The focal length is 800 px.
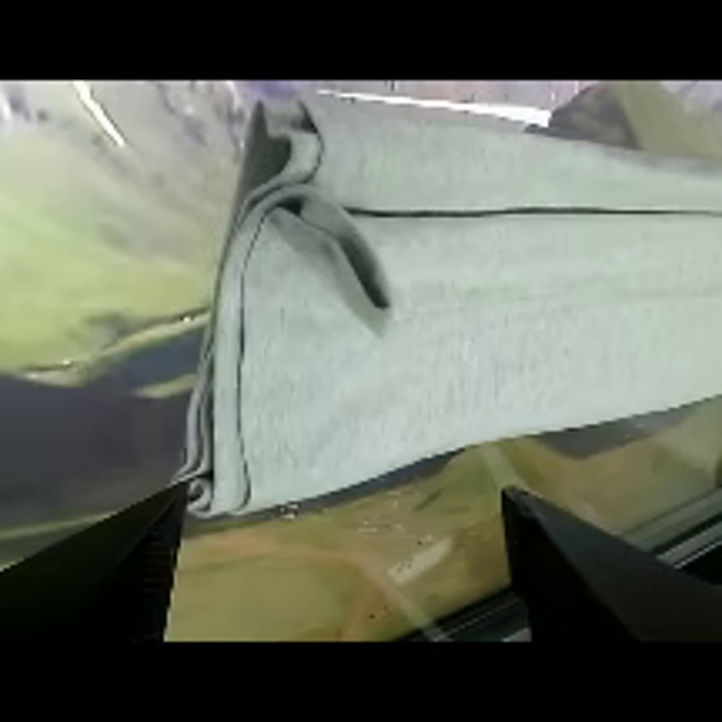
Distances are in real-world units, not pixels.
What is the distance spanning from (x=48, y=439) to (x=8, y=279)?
0.201ft

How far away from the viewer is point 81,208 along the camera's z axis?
23.7 centimetres

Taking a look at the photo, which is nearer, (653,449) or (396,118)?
(396,118)

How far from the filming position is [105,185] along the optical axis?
0.24 meters

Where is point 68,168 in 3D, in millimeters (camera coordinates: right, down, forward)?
(-84, -55, 229)

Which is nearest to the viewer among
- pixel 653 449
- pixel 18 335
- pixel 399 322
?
pixel 18 335

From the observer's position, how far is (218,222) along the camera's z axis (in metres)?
0.27

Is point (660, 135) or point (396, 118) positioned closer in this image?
point (396, 118)

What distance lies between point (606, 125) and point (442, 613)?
1.036 feet

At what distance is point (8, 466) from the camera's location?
26.3 cm

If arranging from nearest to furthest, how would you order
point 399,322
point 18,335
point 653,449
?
1. point 18,335
2. point 399,322
3. point 653,449

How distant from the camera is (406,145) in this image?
30.0 cm

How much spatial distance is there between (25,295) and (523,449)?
32.8 cm

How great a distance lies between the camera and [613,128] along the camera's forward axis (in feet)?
1.25

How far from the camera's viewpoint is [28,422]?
10.21 inches

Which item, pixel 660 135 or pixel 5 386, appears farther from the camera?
pixel 660 135

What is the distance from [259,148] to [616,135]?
20.0 cm

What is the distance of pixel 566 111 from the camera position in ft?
1.16

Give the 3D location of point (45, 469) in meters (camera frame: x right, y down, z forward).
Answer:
(-0.109, 0.038, 0.273)

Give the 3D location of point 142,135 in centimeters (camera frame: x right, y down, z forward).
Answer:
(-6.5, -6.7, 23.8)

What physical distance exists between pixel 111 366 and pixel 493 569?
345 mm

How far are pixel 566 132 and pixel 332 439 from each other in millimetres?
172

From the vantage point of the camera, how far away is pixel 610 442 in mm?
563
